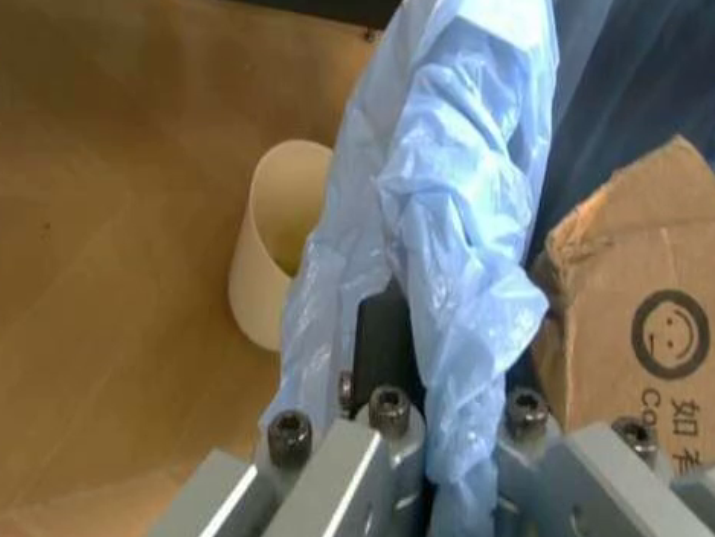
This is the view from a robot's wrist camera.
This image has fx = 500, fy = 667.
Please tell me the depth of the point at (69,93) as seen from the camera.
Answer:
Around 97.9 centimetres
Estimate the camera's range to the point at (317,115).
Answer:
Around 125.4 centimetres
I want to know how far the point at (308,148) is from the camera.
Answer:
Around 85.2 centimetres
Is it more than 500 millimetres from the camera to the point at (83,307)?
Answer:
Yes
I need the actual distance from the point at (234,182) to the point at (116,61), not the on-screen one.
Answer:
Around 29.4 centimetres
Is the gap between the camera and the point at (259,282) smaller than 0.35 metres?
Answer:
No
